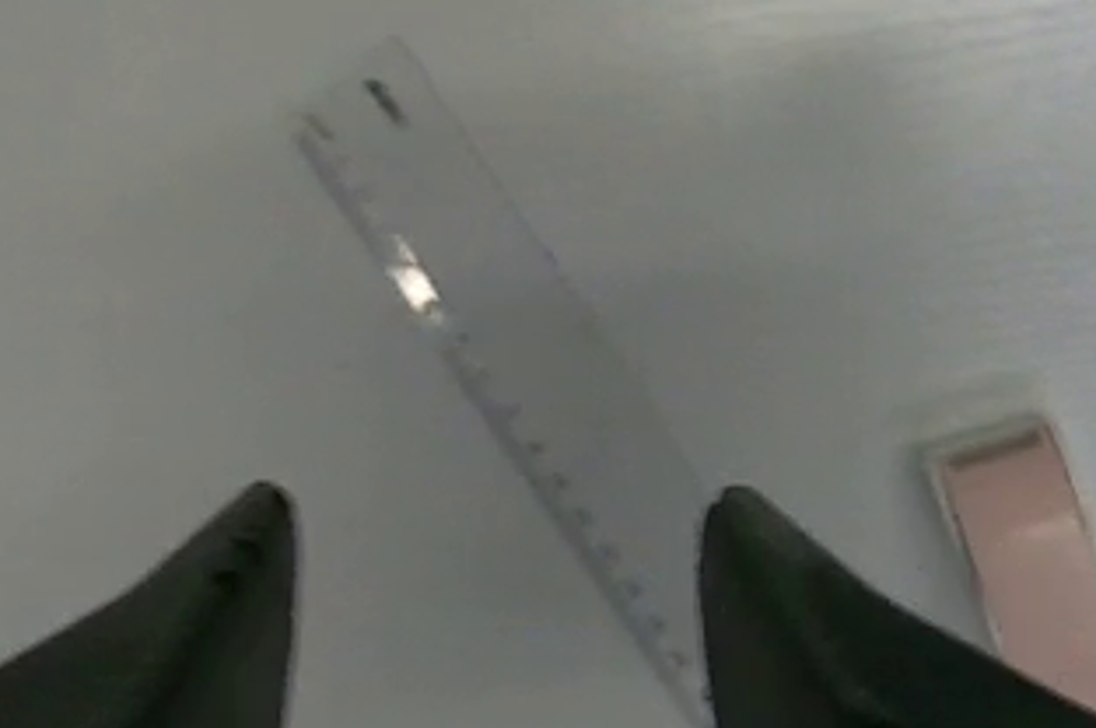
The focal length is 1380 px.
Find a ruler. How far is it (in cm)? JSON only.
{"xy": [516, 358], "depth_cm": 30.9}
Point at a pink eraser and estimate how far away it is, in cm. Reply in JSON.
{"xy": [1041, 572], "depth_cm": 26.4}
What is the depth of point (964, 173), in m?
0.282
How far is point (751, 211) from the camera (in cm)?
29.3
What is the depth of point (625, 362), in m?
0.304
